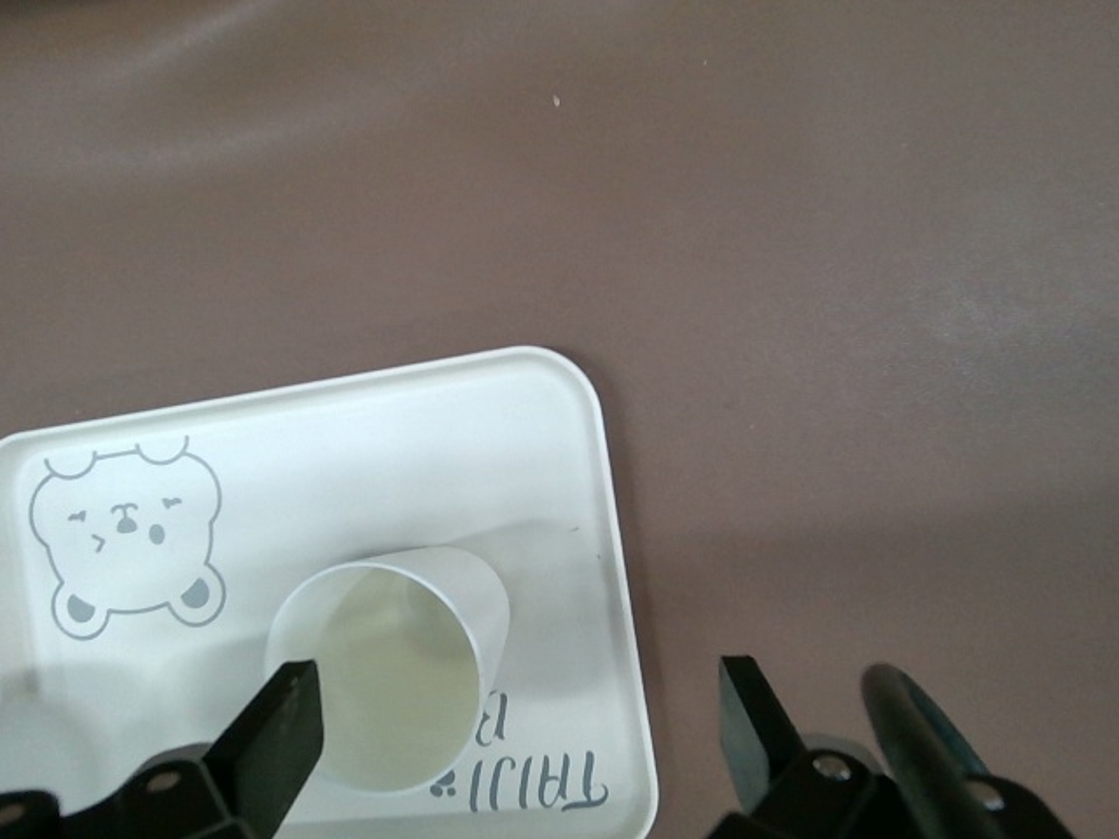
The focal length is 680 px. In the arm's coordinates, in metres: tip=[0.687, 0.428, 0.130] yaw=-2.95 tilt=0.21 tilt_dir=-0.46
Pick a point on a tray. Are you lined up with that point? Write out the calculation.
Tray: at (476, 453)
Spot straight below the gripper: (587, 564)
Offset right in the picture ≈ -0.048 m
Offset up in the picture ≈ 0.048 m
Picture right, in the arm's axes = (cos(yaw), sin(yaw)) = (cos(-2.95), sin(-2.95)) = (-0.982, -0.190)
Picture up, in the arm's axes = (-sin(yaw), cos(yaw)) = (0.190, -0.982)
Move = offset right · picture right + offset up · picture up = -0.048 · (-0.982, -0.190) + 0.048 · (0.190, -0.982) = (0.056, -0.038) m
Goal = tip + move = (0.687, 0.428) + (0.056, -0.038) = (0.743, 0.390) m
Distance to move = √(0.056² + (-0.038)²) = 0.068 m
Lined up (within 0.02 m)? 0.068 ≥ 0.02, so no
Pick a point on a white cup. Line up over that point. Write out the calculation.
White cup: at (406, 628)
Spot straight below the gripper: (587, 564)
Offset right in the picture ≈ -0.079 m
Offset up in the picture ≈ -0.029 m
Picture right, in the arm's axes = (cos(yaw), sin(yaw)) = (cos(-2.95), sin(-2.95)) = (-0.982, -0.190)
Picture up, in the arm's axes = (-sin(yaw), cos(yaw)) = (0.190, -0.982)
Move = offset right · picture right + offset up · picture up = -0.079 · (-0.982, -0.190) + (-0.029) · (0.190, -0.982) = (0.072, 0.043) m
Goal = tip + move = (0.687, 0.428) + (0.072, 0.043) = (0.759, 0.471) m
Distance to move = √(0.072² + 0.043²) = 0.084 m
Lined up before the move (within 0.02 m)? 0.084 ≥ 0.02, so no
